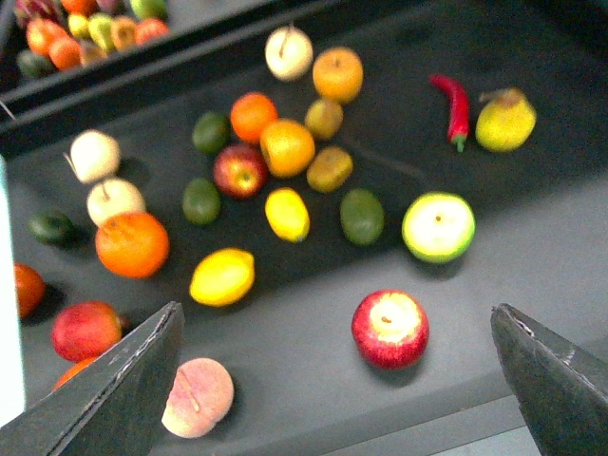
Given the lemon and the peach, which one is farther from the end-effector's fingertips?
lemon

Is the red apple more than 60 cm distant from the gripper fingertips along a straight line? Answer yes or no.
No.

